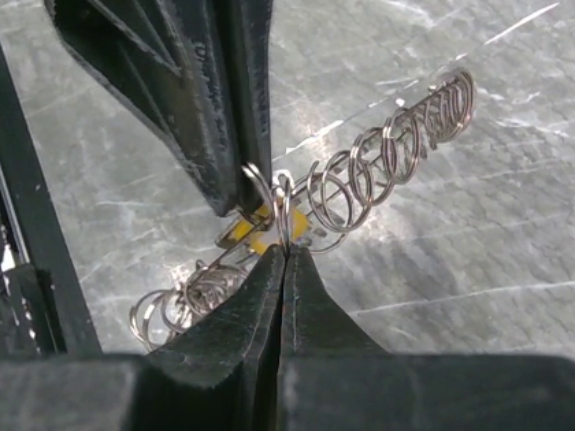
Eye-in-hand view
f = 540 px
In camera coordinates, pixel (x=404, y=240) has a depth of 33.9 cm.
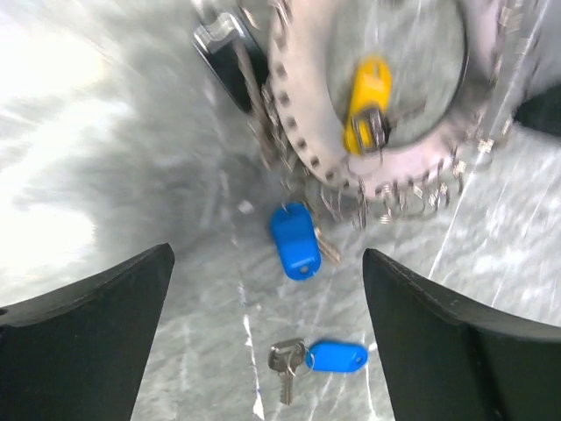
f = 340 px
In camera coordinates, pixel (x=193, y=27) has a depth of 13.9 cm.
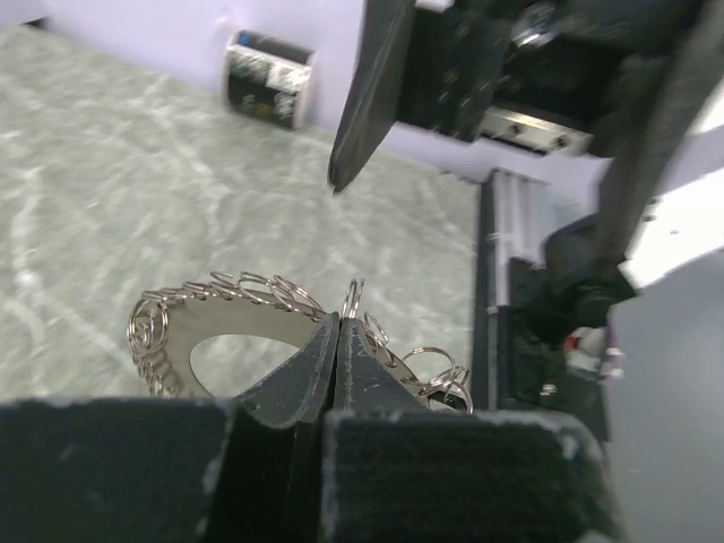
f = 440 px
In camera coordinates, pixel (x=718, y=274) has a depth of 68.9 cm.
